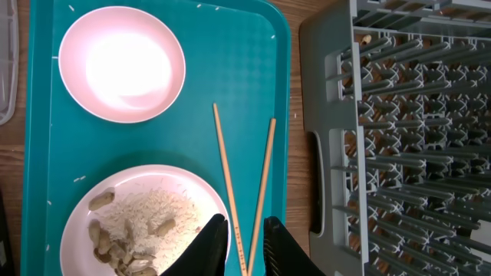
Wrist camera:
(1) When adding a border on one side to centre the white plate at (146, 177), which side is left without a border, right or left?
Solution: right
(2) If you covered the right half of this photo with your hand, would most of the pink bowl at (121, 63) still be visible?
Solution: yes
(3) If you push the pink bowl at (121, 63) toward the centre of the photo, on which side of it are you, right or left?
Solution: left
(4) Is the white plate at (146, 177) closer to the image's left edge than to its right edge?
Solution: yes
